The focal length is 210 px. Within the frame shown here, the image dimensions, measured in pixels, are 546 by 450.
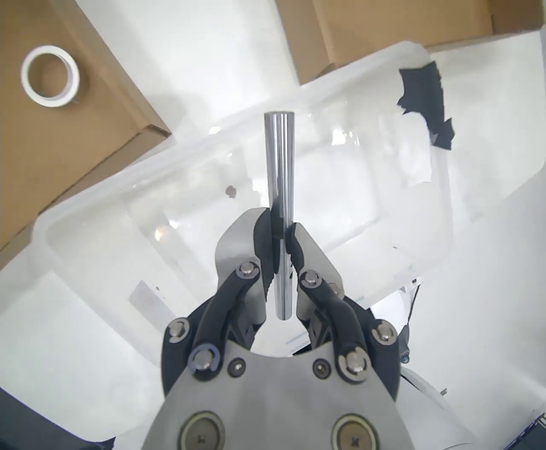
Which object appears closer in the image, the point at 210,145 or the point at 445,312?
the point at 210,145

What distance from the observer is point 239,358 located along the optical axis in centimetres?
6.1

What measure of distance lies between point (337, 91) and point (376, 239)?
20.2 cm

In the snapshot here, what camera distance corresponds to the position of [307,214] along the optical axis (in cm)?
26.3

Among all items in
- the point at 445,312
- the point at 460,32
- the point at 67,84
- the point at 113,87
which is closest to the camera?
the point at 113,87

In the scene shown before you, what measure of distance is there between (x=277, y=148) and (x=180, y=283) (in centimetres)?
21.3

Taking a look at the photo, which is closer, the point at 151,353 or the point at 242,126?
the point at 151,353

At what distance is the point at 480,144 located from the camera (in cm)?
30.7

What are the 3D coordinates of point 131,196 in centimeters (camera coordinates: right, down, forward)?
(-13.9, -2.9, 20.5)

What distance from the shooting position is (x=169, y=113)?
7.78 inches

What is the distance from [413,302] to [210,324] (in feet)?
1.44

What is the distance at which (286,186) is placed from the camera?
0.12 meters

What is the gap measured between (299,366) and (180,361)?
3.7 cm

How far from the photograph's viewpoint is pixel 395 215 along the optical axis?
29.6cm

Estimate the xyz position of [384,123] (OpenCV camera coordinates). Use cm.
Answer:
(14.6, -12.7, 25.1)

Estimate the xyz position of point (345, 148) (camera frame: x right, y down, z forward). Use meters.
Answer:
(0.096, -0.095, 0.251)

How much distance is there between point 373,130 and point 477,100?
206 mm

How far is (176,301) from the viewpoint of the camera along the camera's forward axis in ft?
0.75

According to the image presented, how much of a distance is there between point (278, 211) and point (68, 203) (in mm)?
130

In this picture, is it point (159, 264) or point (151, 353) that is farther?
point (159, 264)

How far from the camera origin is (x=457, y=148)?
11.83 inches

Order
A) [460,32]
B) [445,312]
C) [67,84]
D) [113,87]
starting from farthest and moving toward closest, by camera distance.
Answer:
1. [445,312]
2. [460,32]
3. [67,84]
4. [113,87]

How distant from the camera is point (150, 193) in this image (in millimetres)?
210
